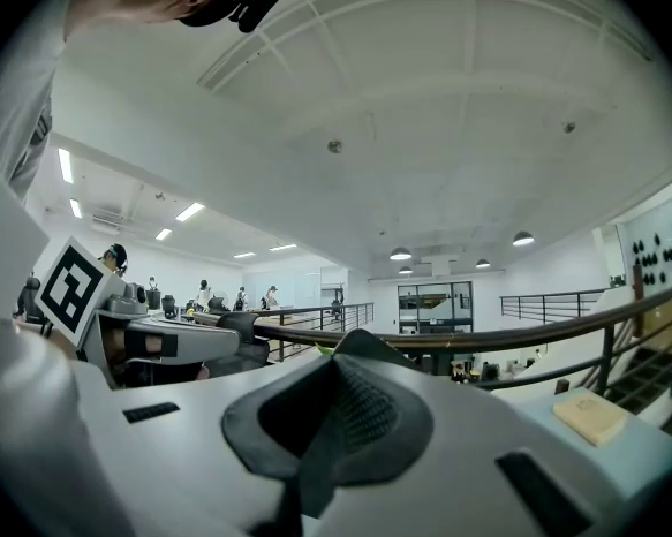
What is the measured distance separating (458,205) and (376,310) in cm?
466.9

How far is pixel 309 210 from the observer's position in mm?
3141

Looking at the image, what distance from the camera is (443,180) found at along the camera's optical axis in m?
2.921

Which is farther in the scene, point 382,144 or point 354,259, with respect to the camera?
point 354,259

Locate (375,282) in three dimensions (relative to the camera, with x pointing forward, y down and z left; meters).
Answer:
(6.969, 0.588, -1.604)

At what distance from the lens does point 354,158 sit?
2.666 m

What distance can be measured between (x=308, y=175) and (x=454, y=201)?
3333 mm

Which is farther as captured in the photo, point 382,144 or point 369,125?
point 382,144

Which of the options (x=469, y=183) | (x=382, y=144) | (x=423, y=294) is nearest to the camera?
(x=382, y=144)

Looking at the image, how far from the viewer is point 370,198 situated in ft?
12.093

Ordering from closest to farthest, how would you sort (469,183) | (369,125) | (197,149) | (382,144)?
(197,149)
(369,125)
(382,144)
(469,183)

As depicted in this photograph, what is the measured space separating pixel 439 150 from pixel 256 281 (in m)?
6.338

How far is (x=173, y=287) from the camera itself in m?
4.464

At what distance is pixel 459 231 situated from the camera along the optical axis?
4731 millimetres

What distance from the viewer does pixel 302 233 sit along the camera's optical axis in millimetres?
3066

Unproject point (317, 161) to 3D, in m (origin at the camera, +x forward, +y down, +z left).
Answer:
(2.738, -1.858, 0.319)

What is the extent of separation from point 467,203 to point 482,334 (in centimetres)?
428.9

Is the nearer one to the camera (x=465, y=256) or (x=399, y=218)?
(x=399, y=218)

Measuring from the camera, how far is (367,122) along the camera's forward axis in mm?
2008

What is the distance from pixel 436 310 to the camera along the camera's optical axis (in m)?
6.189

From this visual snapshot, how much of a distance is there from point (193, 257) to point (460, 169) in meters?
7.883

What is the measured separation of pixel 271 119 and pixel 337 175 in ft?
4.970

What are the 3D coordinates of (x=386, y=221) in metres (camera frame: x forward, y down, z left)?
(4.579, -1.284, -1.392)
